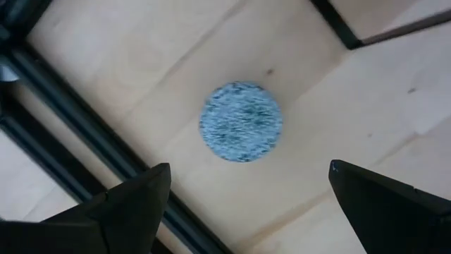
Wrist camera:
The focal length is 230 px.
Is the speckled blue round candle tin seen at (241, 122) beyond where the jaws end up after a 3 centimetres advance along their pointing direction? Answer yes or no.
yes
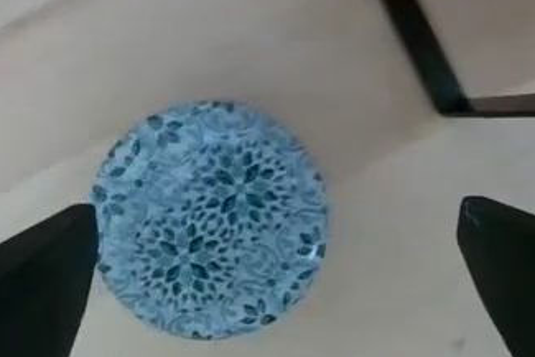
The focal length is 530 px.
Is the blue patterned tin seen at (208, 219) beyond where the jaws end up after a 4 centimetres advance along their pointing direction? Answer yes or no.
no
